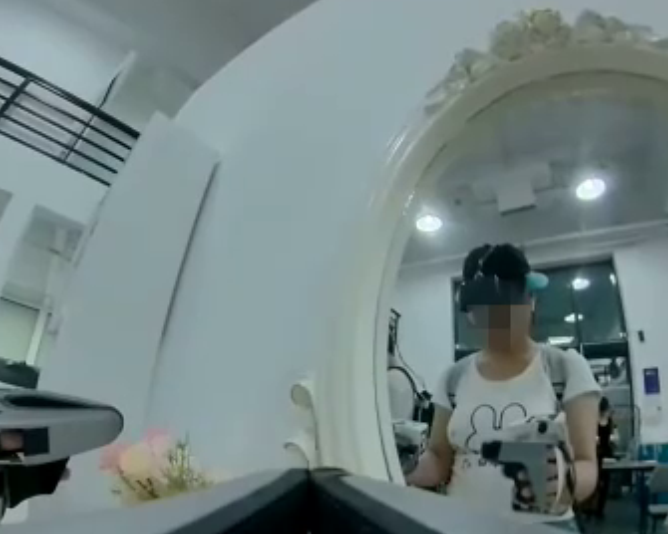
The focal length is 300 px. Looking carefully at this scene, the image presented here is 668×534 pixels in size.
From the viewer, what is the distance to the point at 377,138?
0.48 meters

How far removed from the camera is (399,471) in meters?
0.23

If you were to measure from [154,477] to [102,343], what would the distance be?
0.48 metres

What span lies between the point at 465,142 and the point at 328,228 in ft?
0.72

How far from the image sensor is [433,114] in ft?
1.16

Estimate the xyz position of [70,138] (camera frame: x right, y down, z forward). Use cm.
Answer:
(-257.0, -139.8, 233.3)

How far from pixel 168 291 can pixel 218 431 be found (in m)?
0.45

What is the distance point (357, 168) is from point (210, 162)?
0.66 metres

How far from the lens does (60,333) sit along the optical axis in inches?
18.97

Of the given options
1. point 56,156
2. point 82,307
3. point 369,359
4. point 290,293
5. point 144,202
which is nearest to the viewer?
point 369,359

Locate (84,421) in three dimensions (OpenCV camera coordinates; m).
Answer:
(-0.170, 0.100, 0.148)

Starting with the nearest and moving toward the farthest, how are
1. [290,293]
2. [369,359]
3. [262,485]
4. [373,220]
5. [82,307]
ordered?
[262,485] < [369,359] < [373,220] < [290,293] < [82,307]

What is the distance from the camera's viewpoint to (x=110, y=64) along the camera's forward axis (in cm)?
285.3

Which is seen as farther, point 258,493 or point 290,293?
point 290,293

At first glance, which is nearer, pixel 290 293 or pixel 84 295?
pixel 290 293

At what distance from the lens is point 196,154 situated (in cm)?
89.2

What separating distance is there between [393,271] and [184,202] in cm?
72.2

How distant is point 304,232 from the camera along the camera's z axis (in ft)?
1.61

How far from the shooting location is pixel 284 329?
417 millimetres

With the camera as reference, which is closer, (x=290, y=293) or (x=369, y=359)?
(x=369, y=359)

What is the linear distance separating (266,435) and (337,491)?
31.8cm

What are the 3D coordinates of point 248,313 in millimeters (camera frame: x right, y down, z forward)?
(-144, 77, 488)

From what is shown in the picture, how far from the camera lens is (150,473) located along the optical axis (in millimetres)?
218
